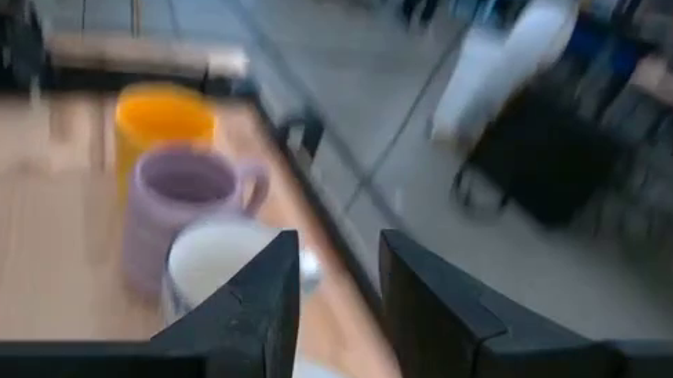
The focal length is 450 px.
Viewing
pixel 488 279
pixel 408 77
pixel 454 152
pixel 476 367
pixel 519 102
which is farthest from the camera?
pixel 408 77

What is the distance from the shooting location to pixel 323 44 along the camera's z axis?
10.981ft

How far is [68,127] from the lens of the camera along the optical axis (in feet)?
1.785

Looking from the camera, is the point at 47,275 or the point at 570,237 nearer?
the point at 47,275

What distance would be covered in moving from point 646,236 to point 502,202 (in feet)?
3.115

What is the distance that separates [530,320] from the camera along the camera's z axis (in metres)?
0.066

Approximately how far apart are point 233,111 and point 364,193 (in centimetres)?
138.2

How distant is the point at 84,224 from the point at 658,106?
8.774 ft

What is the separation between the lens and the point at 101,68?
64.6cm

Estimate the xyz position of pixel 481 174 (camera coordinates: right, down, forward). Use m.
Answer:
(0.756, -0.079, 2.400)

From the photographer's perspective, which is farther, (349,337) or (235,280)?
(349,337)

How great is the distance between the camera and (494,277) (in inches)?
75.07

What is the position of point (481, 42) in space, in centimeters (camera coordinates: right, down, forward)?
(77.9, -79.5, 243.2)

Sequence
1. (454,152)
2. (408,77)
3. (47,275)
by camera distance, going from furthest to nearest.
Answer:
(408,77) → (454,152) → (47,275)

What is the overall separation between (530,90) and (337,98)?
3.508 feet

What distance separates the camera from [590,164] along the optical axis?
2.098m

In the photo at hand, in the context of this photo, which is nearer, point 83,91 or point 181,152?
point 181,152

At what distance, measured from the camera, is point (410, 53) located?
3821 mm

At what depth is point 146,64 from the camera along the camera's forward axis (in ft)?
2.305

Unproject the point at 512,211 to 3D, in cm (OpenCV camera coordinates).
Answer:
(89.3, 11.3, 236.0)

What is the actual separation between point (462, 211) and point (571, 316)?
61.6cm

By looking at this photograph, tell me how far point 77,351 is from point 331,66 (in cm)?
316.2

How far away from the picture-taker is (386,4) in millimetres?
4384
